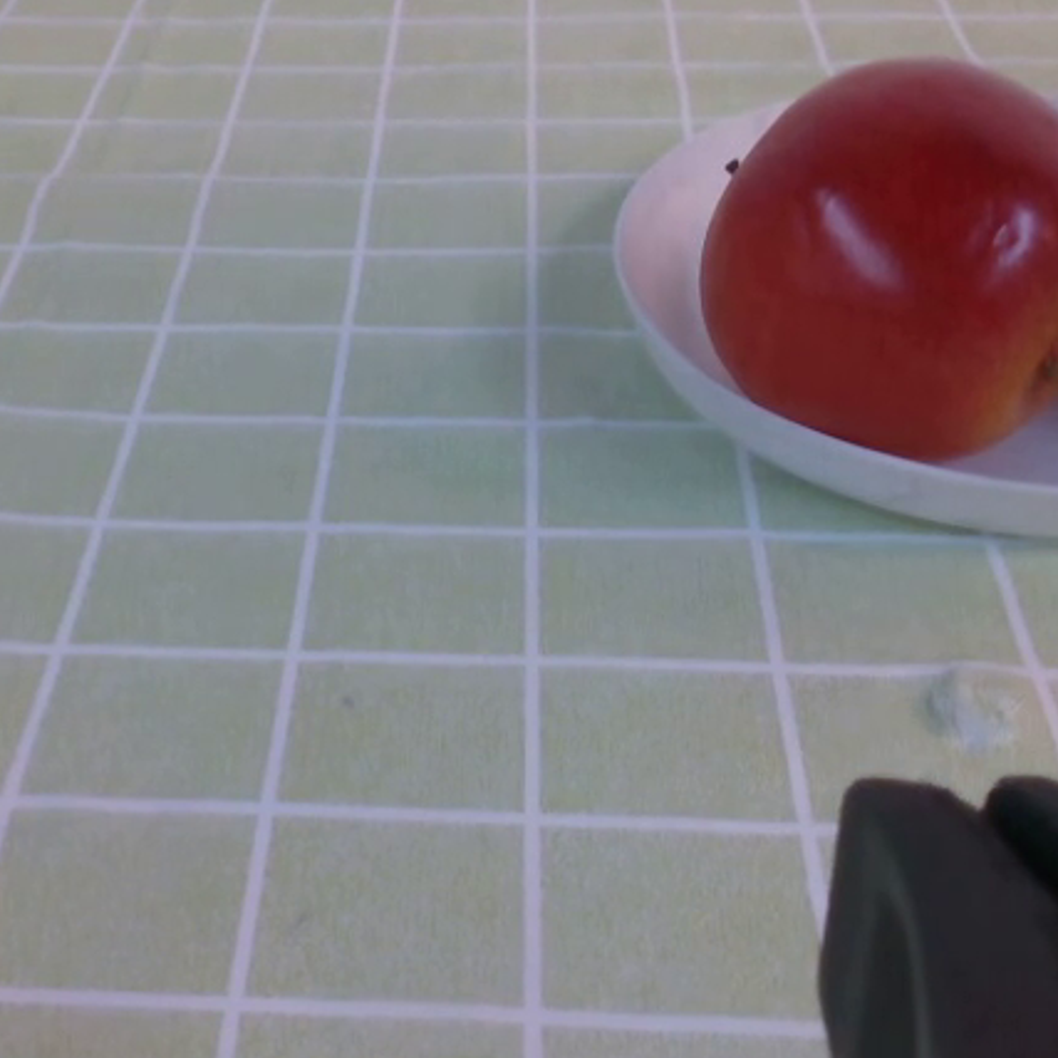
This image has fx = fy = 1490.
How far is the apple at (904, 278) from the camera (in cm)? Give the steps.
Actual size ≈ 7.8 cm
Endpoints: (836, 437), (994, 73)
Apparent size = √((994 − 836)² + (437 − 73)²) = 397 px
Depth = focal length × actual size ÷ apparent size = 1490 × 7.8 ÷ 397 = 29.3 cm
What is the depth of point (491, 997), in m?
0.241
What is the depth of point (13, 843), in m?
0.269
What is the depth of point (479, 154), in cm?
45.7
